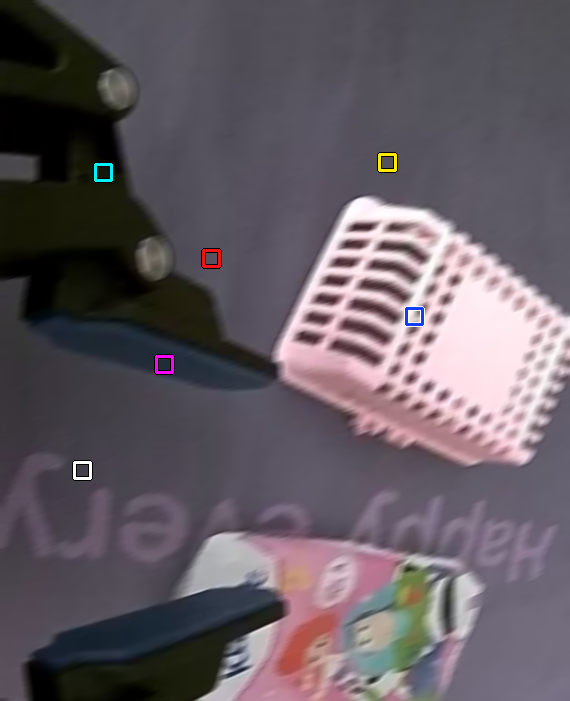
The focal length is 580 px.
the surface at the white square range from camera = 6 in
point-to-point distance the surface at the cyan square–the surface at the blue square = 3 in
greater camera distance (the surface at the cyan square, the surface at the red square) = the surface at the red square
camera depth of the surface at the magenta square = 4 in
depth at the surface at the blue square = 5 in
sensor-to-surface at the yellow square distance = 7 in
